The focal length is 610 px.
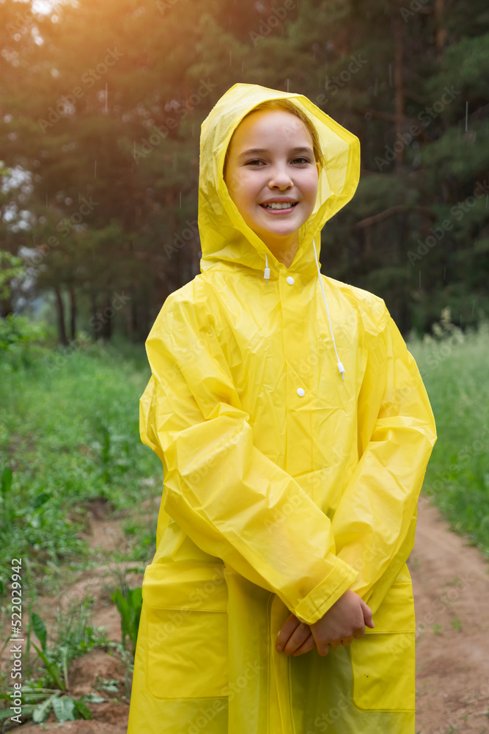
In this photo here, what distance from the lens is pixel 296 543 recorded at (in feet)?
4.52

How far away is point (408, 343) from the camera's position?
13.0 metres

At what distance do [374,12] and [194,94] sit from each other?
5042 millimetres

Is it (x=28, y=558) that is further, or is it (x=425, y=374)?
(x=425, y=374)

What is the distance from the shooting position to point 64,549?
12.4 feet

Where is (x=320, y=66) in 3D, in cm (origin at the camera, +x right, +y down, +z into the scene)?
(190, -747, 1520)

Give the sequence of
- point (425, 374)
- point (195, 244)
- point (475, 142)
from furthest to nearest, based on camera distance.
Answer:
point (195, 244) > point (475, 142) > point (425, 374)

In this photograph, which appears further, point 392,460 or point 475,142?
point 475,142

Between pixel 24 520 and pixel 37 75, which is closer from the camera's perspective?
pixel 24 520

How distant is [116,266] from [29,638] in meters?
17.0

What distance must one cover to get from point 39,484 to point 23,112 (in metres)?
16.0

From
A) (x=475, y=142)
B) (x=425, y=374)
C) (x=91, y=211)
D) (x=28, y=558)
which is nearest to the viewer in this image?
(x=28, y=558)

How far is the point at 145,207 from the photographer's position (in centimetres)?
2272

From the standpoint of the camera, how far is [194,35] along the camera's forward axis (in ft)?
54.1

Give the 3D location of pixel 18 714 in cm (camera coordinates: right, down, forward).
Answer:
(-83, 127, 224)

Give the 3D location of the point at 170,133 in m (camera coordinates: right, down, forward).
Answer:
(-2.26, -7.12, 18.61)

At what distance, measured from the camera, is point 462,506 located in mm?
4605

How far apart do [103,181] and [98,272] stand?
10.8 ft

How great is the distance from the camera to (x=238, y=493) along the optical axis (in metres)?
1.39

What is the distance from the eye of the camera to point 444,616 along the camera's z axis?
3320 millimetres

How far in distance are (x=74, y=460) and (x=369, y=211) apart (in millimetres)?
13492

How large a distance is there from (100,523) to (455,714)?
2.80 m

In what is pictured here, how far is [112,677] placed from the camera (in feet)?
8.54
